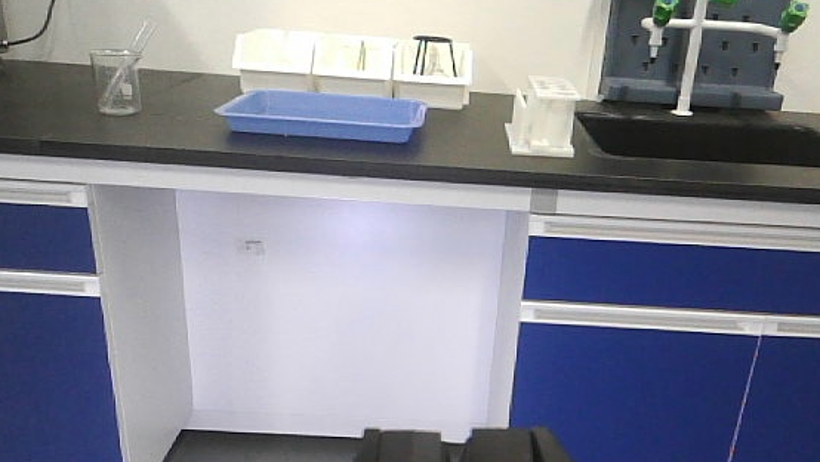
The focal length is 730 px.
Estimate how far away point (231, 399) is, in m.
1.641
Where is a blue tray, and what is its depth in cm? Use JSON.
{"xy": [290, 104], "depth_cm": 136.5}
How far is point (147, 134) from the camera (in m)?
1.123
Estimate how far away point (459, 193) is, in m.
1.078
